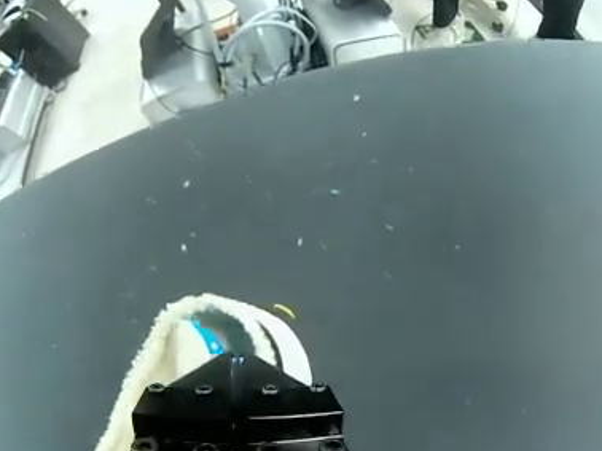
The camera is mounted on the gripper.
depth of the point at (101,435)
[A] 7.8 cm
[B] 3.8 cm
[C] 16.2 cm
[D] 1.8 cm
C
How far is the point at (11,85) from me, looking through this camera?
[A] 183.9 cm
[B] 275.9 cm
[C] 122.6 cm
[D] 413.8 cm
C
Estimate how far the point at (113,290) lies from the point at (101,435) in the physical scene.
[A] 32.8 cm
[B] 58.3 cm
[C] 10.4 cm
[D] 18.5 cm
C
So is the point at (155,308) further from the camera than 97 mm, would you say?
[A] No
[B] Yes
B
